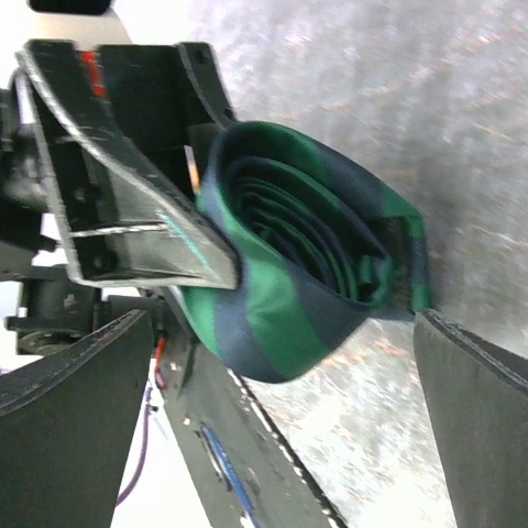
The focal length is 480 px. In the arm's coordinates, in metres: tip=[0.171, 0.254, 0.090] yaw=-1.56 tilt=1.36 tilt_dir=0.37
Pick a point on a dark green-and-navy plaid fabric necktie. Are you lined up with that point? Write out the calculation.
Dark green-and-navy plaid fabric necktie: pixel (322, 231)
Spot straight below the gripper: (338, 324)
Offset right in the image ≈ -0.019 m
Offset up in the image ≈ 0.040 m
Image right, in the arm's axes = (cos(yaw), sin(yaw)) = (cos(-1.56), sin(-1.56)) = (0.011, -1.000)
Image up, in the arm's axes = (-sin(yaw), cos(yaw)) = (1.000, 0.011)
Move = offset right × image right + offset up × image up = -0.019 × (0.011, -1.000) + 0.040 × (1.000, 0.011) = (0.040, 0.019) m
Goal = tip + move = (0.171, 0.254) + (0.040, 0.019) = (0.211, 0.273) m
Distance to move = √(0.040² + 0.019²) = 0.044 m
Lined up (within 0.02 m)? 0.044 ≥ 0.02, so no
